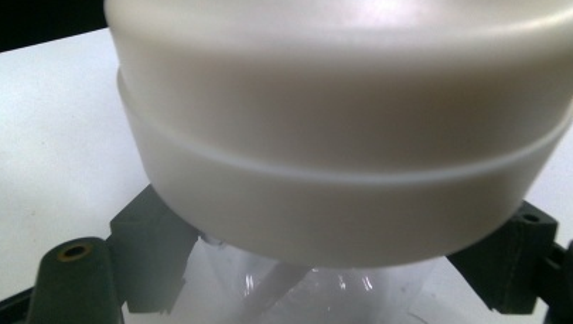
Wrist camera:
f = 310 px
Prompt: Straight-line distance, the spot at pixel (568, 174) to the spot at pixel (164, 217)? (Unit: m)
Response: 0.223

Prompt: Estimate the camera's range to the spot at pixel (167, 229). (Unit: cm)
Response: 7.3

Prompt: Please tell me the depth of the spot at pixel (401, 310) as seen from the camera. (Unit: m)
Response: 0.120

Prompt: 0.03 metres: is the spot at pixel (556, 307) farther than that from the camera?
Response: Yes

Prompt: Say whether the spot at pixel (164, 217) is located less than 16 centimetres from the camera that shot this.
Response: Yes

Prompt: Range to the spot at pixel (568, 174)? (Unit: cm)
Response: 18.0

